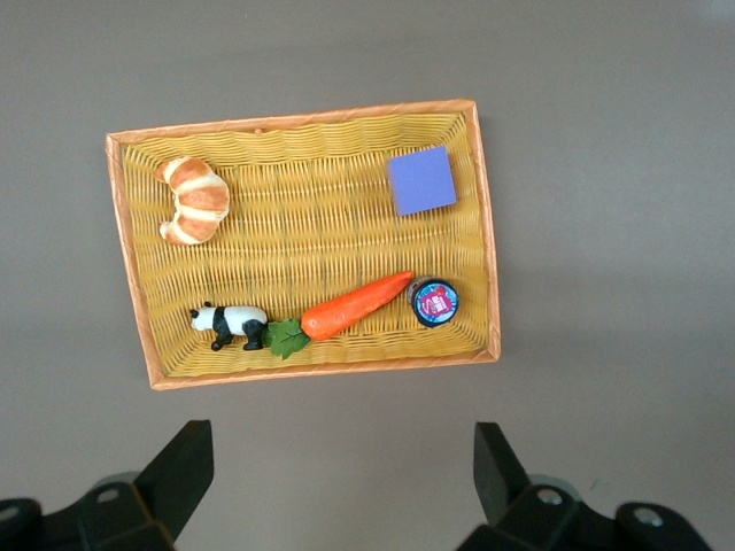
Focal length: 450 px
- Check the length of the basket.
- 39.7 cm.
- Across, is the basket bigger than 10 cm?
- Yes.
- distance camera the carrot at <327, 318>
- 51.0 cm.
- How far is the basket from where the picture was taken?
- 53.4 cm.
